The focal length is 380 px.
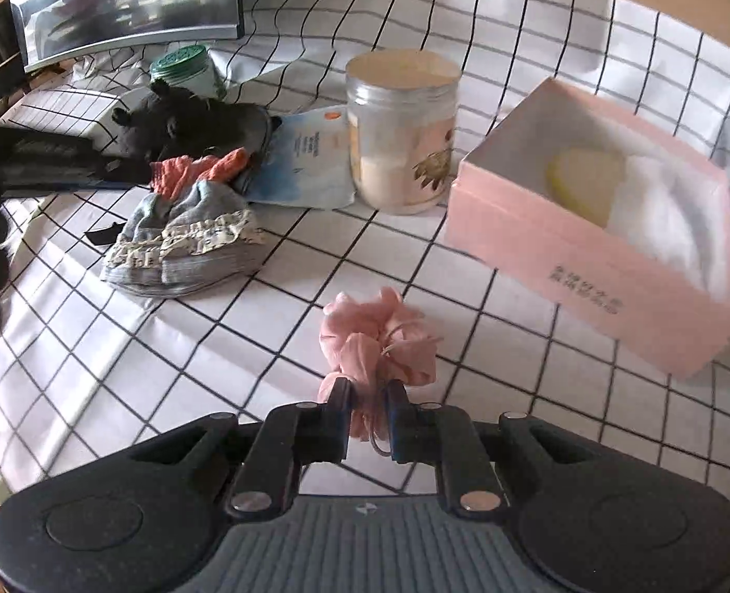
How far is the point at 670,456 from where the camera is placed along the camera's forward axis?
14.9cm

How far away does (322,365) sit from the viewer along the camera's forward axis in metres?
0.19

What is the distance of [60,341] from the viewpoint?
0.675 ft

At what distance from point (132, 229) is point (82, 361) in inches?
3.90

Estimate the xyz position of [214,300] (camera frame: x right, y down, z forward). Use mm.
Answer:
(-89, 3, 218)

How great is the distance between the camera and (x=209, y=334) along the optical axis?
204 millimetres

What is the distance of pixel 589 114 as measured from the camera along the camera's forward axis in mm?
272

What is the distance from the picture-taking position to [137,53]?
45.9 centimetres

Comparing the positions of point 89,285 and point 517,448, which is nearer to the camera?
point 517,448

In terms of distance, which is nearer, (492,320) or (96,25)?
(492,320)

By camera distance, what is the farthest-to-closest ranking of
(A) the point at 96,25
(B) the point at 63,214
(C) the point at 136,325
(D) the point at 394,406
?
(A) the point at 96,25
(B) the point at 63,214
(C) the point at 136,325
(D) the point at 394,406

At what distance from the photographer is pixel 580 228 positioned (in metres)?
0.17

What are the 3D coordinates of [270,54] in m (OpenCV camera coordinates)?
(-0.112, -0.288, 0.384)

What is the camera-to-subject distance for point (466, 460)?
2.59 inches

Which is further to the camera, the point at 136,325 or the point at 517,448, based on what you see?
the point at 136,325

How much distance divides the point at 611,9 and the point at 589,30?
0.04 m

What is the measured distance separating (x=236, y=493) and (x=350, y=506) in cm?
1.9

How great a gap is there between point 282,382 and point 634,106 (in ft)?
1.28

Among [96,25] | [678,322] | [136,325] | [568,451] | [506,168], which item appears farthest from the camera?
[96,25]

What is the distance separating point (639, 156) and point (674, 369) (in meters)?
0.20

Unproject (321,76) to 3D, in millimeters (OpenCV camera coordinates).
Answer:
(-45, -232, 359)

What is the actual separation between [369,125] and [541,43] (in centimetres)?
23.0

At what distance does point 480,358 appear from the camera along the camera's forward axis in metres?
0.19
